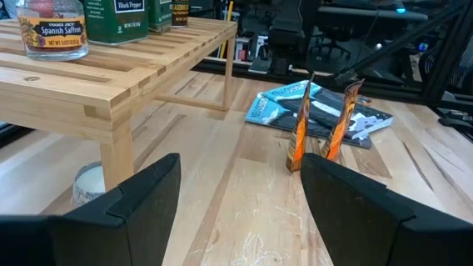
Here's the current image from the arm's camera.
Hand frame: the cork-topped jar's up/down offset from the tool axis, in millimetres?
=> up: 66
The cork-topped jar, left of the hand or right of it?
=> left
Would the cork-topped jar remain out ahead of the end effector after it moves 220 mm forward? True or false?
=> false
